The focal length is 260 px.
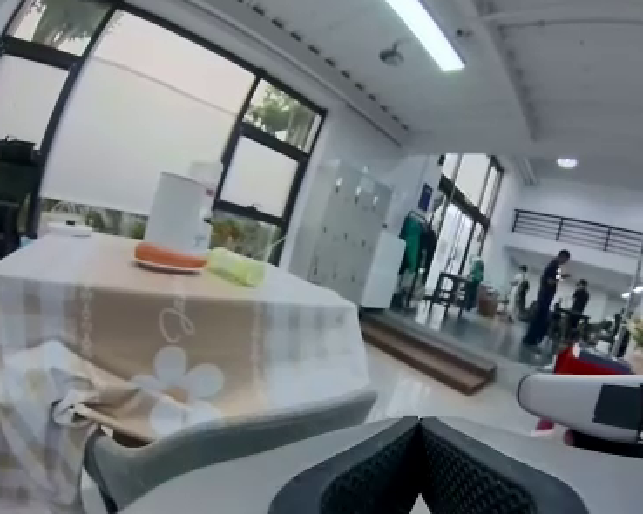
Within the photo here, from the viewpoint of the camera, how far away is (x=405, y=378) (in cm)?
201.3

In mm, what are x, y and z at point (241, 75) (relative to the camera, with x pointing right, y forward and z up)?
(-959, 2716, 1933)

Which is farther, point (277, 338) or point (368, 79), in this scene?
point (368, 79)

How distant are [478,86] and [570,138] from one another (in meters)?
1.127

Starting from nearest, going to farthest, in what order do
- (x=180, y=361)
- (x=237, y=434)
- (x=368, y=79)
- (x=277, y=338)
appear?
(x=237, y=434) < (x=180, y=361) < (x=277, y=338) < (x=368, y=79)

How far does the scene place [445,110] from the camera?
274.8 centimetres

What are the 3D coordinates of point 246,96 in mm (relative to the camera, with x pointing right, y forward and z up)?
(-889, 2811, 1728)

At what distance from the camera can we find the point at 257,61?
2.687m

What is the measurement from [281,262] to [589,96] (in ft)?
11.852

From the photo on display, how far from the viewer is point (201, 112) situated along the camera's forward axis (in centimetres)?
262.0

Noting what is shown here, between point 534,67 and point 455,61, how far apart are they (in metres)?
0.754

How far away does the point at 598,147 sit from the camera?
1.593m

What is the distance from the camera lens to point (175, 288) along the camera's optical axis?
1.644 ft

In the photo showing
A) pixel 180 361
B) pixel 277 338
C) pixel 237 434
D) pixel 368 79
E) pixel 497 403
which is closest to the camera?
pixel 237 434

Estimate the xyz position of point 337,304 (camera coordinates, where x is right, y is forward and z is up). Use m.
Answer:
(0.039, 0.704, -0.125)

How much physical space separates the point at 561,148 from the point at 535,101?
0.587 metres

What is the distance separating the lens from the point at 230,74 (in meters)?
2.656

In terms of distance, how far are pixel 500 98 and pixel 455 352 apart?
2724 mm

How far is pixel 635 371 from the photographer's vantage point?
531mm

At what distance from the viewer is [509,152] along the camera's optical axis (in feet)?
7.929

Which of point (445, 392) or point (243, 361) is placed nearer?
point (243, 361)

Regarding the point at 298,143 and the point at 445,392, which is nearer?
the point at 445,392

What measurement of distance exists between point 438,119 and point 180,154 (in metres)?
2.939
